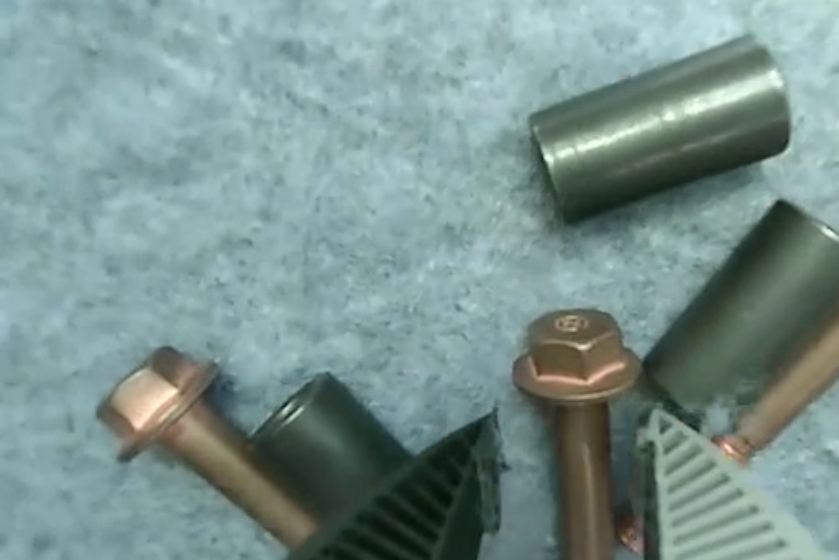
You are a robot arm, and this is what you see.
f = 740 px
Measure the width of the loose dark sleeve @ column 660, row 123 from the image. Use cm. 1.7 centimeters
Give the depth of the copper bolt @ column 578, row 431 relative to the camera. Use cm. 12.3 centimeters
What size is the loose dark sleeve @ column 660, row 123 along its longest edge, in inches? 1.4 inches
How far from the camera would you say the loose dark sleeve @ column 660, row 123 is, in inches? 4.2 inches
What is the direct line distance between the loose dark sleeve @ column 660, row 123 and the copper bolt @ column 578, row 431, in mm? 51 millimeters
